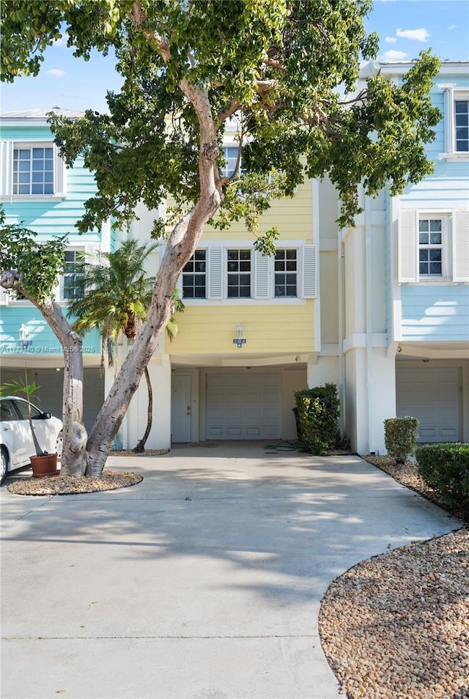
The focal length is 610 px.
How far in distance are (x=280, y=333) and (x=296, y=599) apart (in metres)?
10.7

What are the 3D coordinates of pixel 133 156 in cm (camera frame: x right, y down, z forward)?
(-176, -338, 1066)

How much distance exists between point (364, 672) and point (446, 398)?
50.7 ft

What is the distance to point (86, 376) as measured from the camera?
18828 mm

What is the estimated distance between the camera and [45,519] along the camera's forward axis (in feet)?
26.4

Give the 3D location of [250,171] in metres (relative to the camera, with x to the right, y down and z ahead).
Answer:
(0.31, -3.56, 12.15)

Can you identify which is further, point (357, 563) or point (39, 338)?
point (39, 338)

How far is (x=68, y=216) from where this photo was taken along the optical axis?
615 inches

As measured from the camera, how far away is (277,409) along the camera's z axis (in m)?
19.4

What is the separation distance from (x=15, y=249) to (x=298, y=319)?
7.57 metres

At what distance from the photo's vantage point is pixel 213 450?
16141 mm

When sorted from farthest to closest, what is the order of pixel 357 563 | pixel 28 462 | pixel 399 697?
pixel 28 462 > pixel 357 563 > pixel 399 697

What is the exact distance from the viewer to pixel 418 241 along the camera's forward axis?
13.3 metres

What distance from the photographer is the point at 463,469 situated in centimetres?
753

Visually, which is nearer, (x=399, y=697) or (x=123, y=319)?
(x=399, y=697)

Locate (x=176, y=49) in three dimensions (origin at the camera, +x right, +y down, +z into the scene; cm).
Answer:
(-72, -378, 767)

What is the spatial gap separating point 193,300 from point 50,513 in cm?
811

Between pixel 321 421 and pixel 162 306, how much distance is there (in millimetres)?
5600

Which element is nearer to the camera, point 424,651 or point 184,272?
point 424,651

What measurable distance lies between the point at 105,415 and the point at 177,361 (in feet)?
18.9

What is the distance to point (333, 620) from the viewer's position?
15.1 ft

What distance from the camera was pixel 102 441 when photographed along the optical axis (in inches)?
425

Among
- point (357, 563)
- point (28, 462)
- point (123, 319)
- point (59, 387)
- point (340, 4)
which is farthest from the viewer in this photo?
point (59, 387)
